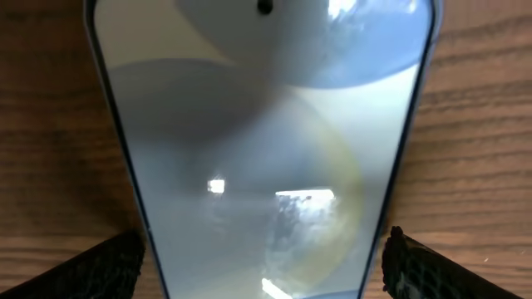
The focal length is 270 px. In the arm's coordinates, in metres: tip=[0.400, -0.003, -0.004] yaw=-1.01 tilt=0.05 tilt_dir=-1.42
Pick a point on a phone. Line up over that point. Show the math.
Phone: pixel (263, 88)
Where the gripper would land: (264, 245)
Offset right in the picture ≈ -0.001 m
Offset up in the picture ≈ 0.057 m
Picture right, in the arm's axes = (cos(yaw), sin(yaw)) = (cos(-1.01), sin(-1.01)) = (0.532, -0.847)
Picture up, in the arm's axes = (-sin(yaw), cos(yaw)) = (0.847, 0.532)
Move = offset right × picture right + offset up × picture up = -0.001 × (0.532, -0.847) + 0.057 × (0.847, 0.532) = (0.048, 0.031) m
Goal = tip + move = (0.400, -0.003) + (0.048, 0.031) = (0.448, 0.028) m
Distance to move = √(0.048² + 0.031²) = 0.057 m
Lined up before moving (within 0.02 m)? 0.057 ≥ 0.02, so no
